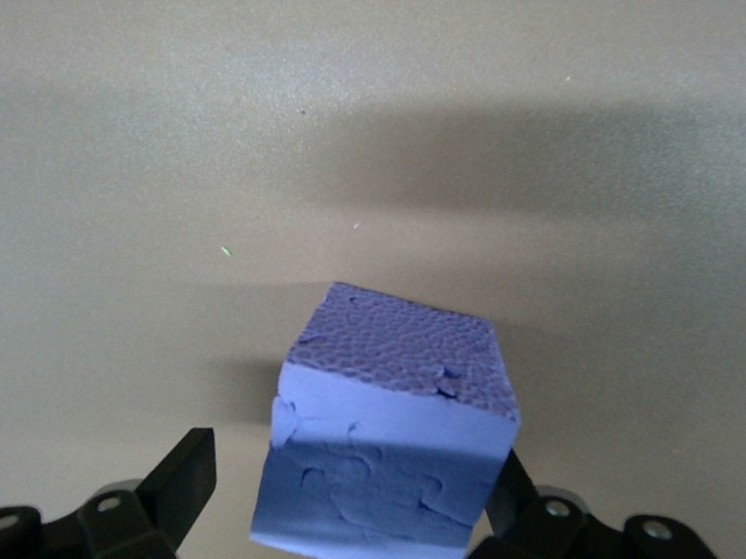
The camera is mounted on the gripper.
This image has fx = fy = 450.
Input: How big is the sideways gap from the hand to the block, and which way (centimetres)? Just the number. Positive means right.
Output: 1.6
Input: Quick one: in the hand's frame, is the block up or down from the tool line, and how far (centimetres)? Just the number. Count down as positive.
Output: -3.4
